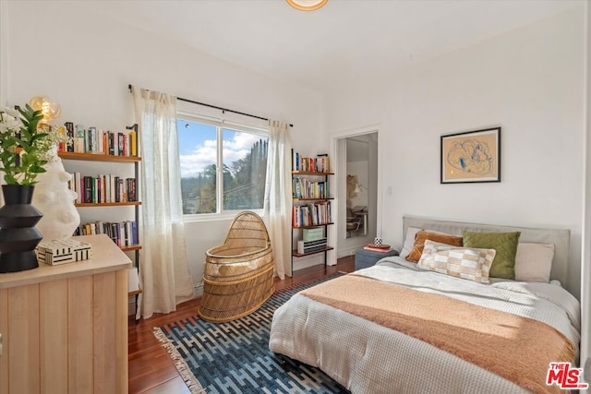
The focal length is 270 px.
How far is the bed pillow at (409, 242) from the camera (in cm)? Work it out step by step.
Edge pixels: (416, 227), (400, 257)
Actual size ≈ 39.3 cm
Size in the image = √((416 - 400)² + (257 - 227)²) = 34 px
Distance = focal length × actual size / size in the image = 270 × 39.3 / 34 = 312.1 cm
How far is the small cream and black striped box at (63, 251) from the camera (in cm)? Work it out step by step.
Edge pixels: (37, 255), (91, 246)
Actual size ≈ 22.8 cm
Size in the image = √((91 - 37)² + (255 - 246)²) = 55 px
Distance = focal length × actual size / size in the image = 270 × 22.8 / 55 = 111.9 cm
